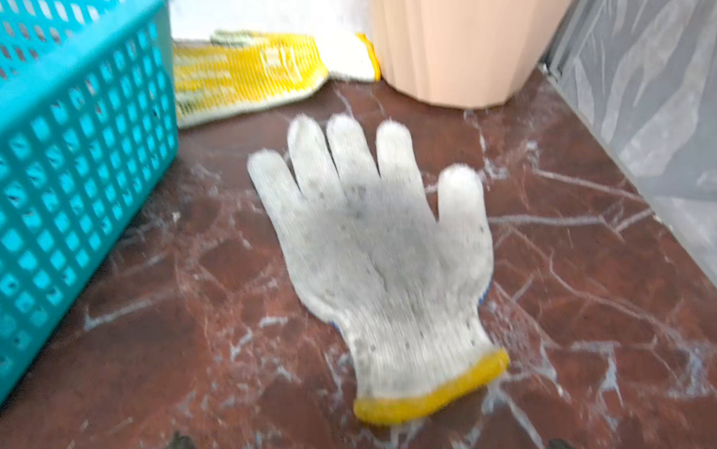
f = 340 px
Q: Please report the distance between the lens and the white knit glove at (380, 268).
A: In this image, the depth of the white knit glove at (380, 268) is roughly 19.9 centimetres.
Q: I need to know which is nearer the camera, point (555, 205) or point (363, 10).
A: Looking at point (555, 205) and point (363, 10), the camera sits closer to point (555, 205).
